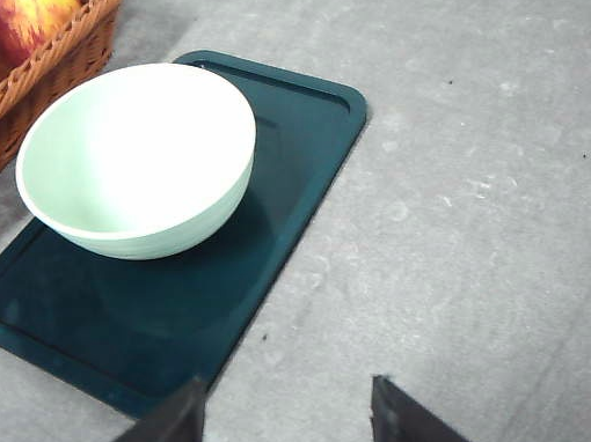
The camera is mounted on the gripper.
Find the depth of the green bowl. 345mm
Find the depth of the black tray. 353mm
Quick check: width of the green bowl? 132mm
